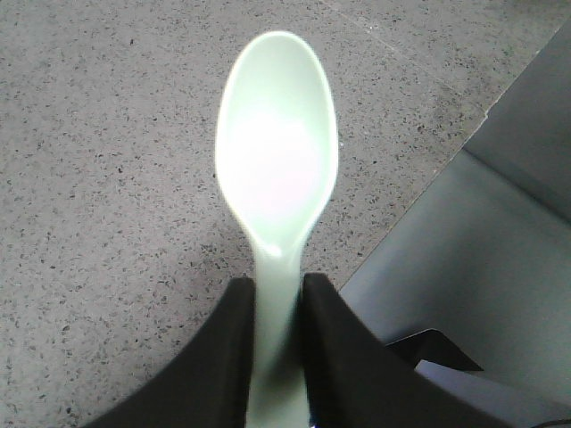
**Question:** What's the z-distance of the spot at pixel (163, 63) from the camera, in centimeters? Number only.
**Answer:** 35.0

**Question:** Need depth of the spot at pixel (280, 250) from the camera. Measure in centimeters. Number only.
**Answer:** 11.7

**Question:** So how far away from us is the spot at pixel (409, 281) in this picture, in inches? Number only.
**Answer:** 45.8

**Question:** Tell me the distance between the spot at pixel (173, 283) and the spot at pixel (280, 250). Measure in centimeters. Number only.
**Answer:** 16.8

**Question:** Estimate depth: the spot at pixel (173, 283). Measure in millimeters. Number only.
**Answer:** 268

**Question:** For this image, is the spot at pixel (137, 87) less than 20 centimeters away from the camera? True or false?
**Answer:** false

